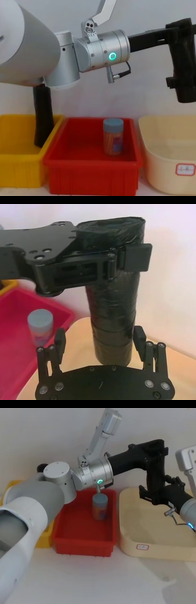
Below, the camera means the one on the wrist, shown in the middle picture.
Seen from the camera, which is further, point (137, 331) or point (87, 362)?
point (87, 362)

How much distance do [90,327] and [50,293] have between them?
270mm

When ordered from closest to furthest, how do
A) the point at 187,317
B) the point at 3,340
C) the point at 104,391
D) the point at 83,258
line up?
the point at 104,391 < the point at 83,258 < the point at 187,317 < the point at 3,340

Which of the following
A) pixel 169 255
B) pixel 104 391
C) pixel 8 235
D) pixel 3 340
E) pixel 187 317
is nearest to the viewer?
pixel 104 391

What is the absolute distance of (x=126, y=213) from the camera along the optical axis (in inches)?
9.17

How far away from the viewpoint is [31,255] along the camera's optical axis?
10.2cm

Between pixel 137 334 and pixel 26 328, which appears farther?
pixel 26 328

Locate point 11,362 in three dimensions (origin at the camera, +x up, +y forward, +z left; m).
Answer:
(-0.127, 0.328, 0.181)

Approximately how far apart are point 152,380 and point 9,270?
12.7 cm

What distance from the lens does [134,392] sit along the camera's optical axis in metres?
0.09

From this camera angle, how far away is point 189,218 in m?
0.21

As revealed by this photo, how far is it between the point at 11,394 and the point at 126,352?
0.19 meters

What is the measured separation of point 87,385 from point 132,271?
85 mm

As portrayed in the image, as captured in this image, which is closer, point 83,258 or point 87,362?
point 83,258

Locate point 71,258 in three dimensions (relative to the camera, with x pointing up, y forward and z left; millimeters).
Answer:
(29, 108, 18)

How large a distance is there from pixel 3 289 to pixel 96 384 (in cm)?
38.0

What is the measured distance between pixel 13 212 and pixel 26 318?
24.6cm

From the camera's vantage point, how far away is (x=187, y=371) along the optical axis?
31.8 centimetres

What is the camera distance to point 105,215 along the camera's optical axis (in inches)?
9.71

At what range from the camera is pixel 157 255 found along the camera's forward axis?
24.6cm

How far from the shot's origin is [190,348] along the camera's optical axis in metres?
0.32

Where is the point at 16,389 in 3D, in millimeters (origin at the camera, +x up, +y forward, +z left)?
(-134, 239, 125)

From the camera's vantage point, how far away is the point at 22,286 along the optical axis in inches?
16.77
